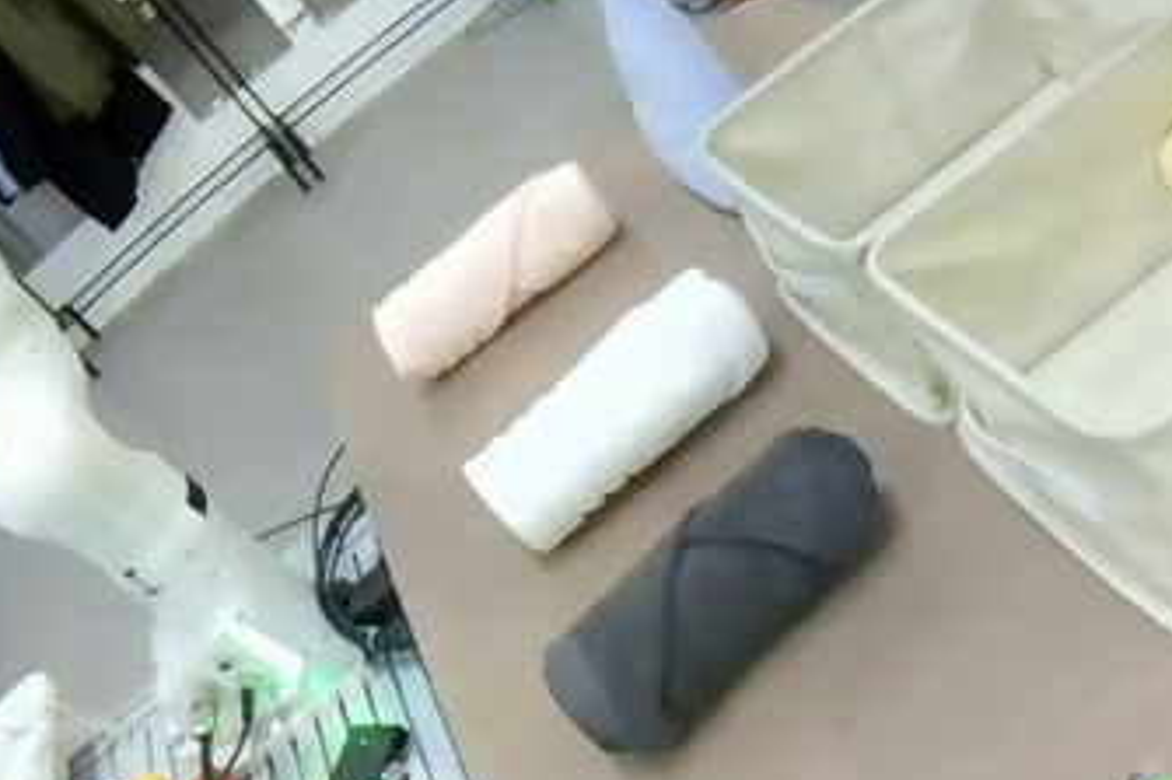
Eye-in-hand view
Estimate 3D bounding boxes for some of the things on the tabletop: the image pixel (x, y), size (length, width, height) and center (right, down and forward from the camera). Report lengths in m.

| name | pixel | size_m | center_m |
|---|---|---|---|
| dark gray rolled towel | [750, 561] | [0.205, 0.057, 0.076] | [0.080, 0.117, 0.665] |

